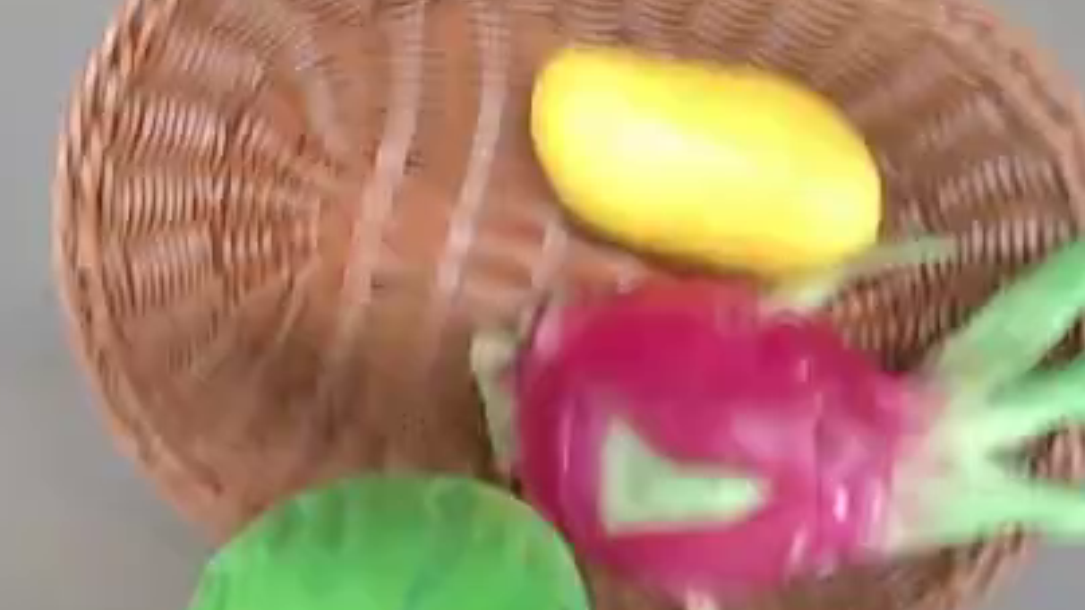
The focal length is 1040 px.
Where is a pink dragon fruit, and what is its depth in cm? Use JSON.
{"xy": [694, 425], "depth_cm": 28.2}
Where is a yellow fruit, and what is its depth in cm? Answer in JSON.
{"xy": [718, 165], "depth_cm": 32.1}
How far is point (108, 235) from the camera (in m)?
0.33
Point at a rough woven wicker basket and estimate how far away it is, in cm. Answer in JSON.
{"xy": [299, 192], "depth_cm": 38.1}
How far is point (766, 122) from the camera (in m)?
0.32
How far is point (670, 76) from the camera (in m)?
0.33
